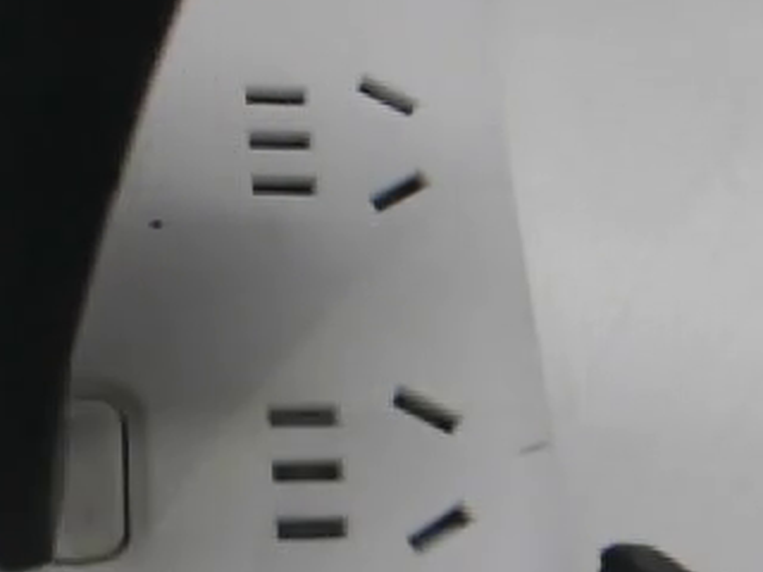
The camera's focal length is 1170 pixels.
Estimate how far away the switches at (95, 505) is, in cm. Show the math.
Real span ≈ 1.8 cm
Edges: (91, 563), (103, 402)
Apparent span = sqrt((103 - 91)^2 + (563 - 402)^2) = 161 px
Depth = focal length * real span / apparent span = 1170 * 1.8 / 161 = 13.1 cm
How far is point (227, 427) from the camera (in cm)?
12.7
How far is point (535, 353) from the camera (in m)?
0.14
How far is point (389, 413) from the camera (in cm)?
13.1
